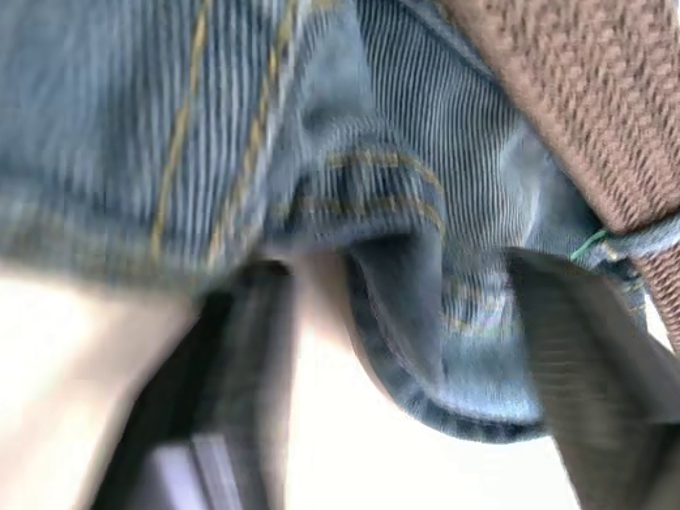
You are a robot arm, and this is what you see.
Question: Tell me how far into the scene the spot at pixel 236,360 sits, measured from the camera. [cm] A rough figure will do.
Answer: 6 cm

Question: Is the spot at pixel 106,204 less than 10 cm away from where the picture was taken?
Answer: yes

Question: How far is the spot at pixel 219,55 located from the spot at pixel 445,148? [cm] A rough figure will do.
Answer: 7 cm

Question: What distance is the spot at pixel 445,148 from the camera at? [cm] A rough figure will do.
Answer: 12 cm

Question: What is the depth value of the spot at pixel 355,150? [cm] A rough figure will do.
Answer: 8 cm

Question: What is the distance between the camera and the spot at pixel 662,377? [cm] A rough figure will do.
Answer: 6 cm

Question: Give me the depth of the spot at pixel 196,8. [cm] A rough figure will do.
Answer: 6 cm

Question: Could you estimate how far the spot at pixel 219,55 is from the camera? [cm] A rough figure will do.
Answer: 7 cm

